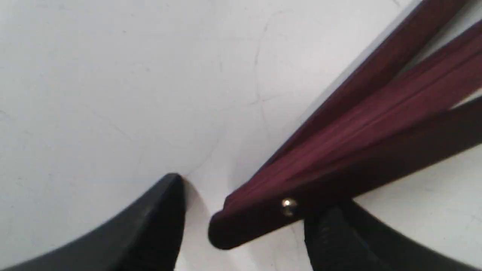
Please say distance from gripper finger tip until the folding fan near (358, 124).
Estimated at 5.1 cm.
